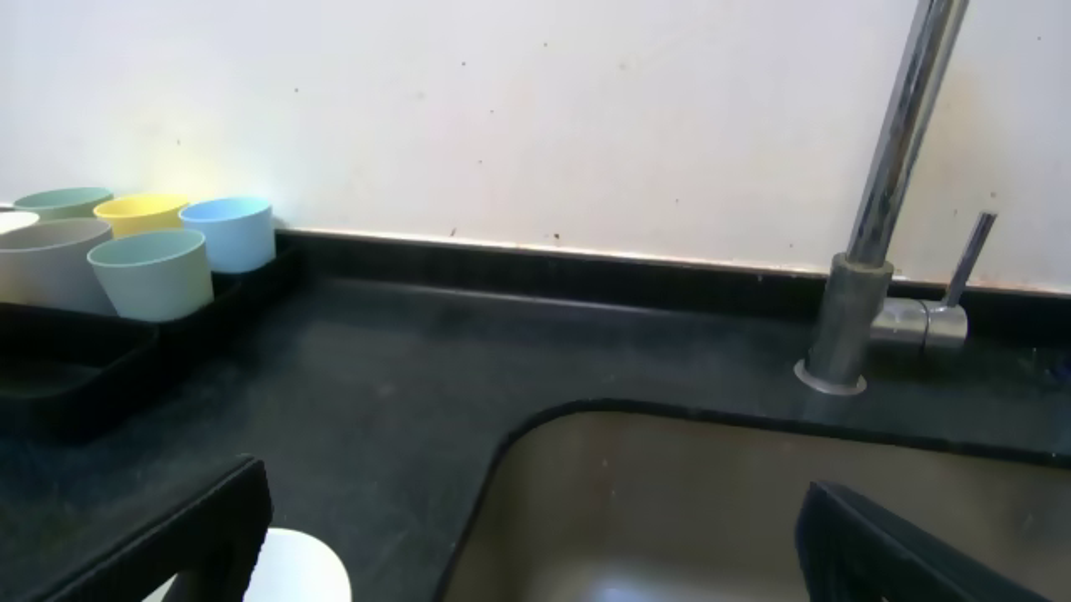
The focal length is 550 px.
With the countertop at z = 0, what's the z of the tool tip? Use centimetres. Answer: I'd estimate 16.4 cm.
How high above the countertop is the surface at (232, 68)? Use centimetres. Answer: It's 19.4 cm up.
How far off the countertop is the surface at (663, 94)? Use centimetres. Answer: Its height is 18.1 cm.
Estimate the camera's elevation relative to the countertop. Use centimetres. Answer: It's 24.1 cm up.
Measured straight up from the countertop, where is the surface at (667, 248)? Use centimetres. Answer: Its height is 5.4 cm.
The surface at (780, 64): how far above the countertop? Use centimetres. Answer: Its height is 20.5 cm.
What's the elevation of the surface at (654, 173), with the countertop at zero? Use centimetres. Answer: It's 11.9 cm up.
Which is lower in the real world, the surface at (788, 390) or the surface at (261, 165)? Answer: The surface at (788, 390) is lower.
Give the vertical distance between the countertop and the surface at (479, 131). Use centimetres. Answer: It's 14.7 cm up.
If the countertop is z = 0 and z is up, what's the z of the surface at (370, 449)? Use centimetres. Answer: Its height is 0.0 cm.
